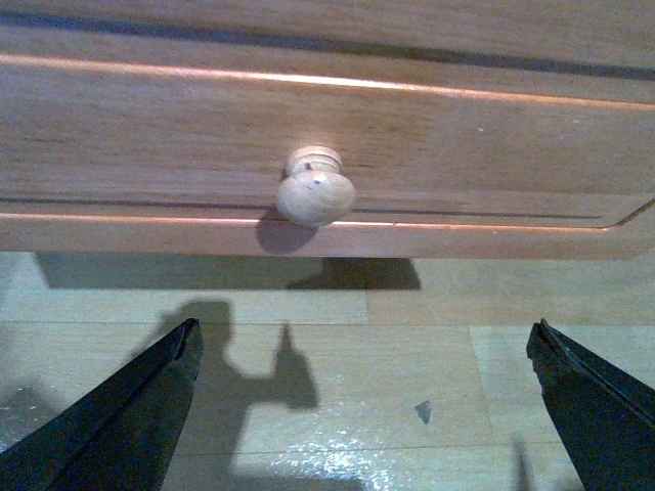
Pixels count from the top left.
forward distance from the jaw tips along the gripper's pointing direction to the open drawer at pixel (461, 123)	5 centimetres
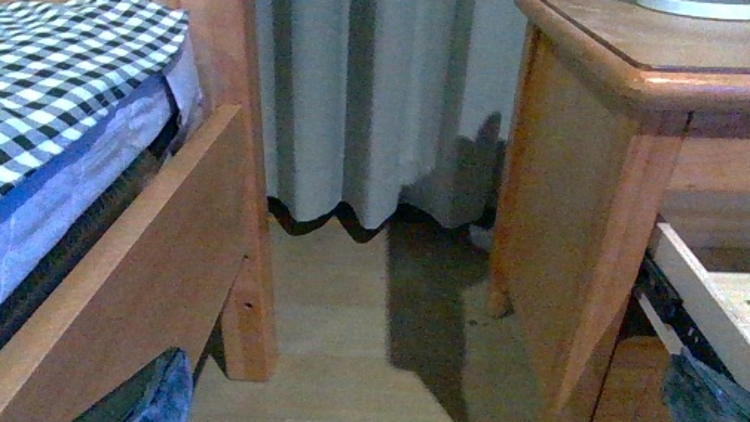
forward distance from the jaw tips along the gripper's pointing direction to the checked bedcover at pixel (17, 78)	26 centimetres
